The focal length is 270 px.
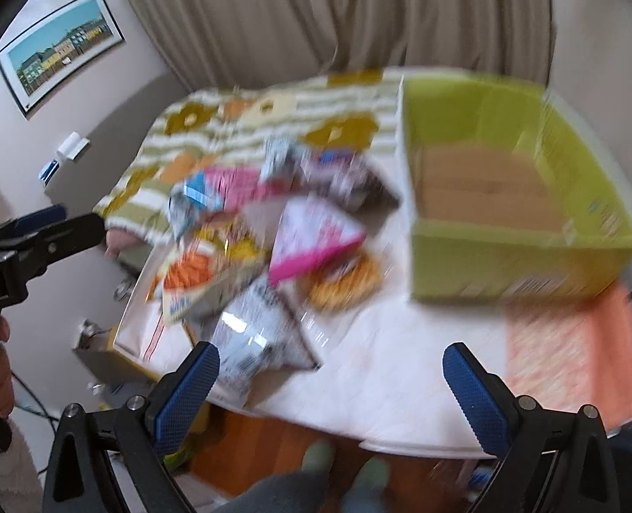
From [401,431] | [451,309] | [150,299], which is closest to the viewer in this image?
[401,431]

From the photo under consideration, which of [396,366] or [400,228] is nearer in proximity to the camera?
[396,366]

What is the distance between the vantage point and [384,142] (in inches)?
28.66

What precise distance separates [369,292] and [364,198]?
106 millimetres

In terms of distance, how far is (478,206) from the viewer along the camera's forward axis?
29.6 centimetres

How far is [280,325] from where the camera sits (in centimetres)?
25.1

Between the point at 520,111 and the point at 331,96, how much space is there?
883 millimetres

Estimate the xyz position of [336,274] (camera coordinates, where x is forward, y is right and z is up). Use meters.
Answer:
(0.271, 0.021, -0.019)

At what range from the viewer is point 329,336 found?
10.79 inches

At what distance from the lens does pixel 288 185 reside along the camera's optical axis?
0.356 metres

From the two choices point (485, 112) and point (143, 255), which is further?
point (143, 255)

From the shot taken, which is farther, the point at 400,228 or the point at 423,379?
the point at 400,228

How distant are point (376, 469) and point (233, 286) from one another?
32.88 inches

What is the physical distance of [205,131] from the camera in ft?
3.524

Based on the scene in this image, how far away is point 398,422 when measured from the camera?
0.674 ft

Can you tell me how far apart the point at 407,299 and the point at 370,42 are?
133.9cm

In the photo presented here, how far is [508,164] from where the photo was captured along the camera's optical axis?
0.319 metres

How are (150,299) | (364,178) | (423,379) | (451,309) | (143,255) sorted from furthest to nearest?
(143,255) > (150,299) > (364,178) > (451,309) > (423,379)

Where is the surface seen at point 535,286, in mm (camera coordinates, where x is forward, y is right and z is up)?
(175, 192, -24)

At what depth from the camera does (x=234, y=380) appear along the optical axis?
0.739 ft

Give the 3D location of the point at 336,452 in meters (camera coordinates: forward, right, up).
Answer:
(0.775, 0.064, -0.711)

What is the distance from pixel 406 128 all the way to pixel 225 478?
4.189 ft

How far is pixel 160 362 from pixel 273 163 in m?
0.324
